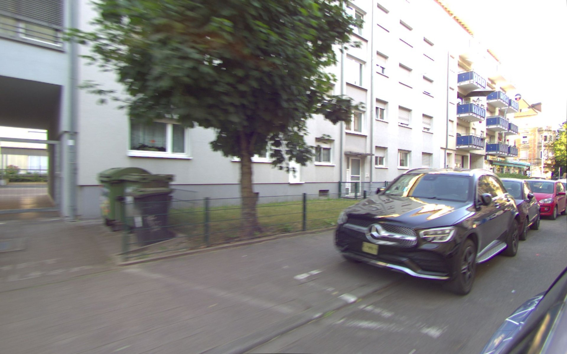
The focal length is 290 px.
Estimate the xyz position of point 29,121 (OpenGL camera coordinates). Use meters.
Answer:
(-11.73, 2.38, -13.76)

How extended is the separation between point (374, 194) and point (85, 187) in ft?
25.2

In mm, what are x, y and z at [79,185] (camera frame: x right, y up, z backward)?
(-5611, -330, -8224)

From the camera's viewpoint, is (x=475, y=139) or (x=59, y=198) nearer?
(x=59, y=198)

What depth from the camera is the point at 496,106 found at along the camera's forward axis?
34105 millimetres

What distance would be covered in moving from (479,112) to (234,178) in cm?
2547

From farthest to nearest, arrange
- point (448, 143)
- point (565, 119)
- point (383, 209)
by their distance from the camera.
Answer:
1. point (565, 119)
2. point (448, 143)
3. point (383, 209)

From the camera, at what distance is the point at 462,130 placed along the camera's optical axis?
28106 millimetres

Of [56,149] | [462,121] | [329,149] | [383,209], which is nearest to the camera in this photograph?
[383,209]

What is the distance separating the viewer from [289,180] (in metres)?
13.5

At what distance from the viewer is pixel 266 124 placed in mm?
5977

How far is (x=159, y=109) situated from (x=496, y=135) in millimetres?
40642

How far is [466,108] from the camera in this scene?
1023 inches

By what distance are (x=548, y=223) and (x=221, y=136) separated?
10.7 metres

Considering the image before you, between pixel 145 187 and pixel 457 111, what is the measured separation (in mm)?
28278

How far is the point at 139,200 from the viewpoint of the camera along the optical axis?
517 cm

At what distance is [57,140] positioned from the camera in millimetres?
8657

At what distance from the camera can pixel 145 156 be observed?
9.22 m

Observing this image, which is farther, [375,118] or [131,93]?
[375,118]

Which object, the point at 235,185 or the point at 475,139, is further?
the point at 475,139

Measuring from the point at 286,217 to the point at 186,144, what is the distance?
4776 mm

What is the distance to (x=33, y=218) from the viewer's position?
8225 mm

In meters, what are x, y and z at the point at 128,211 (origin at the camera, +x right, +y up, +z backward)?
(-2.33, -0.55, -4.51)
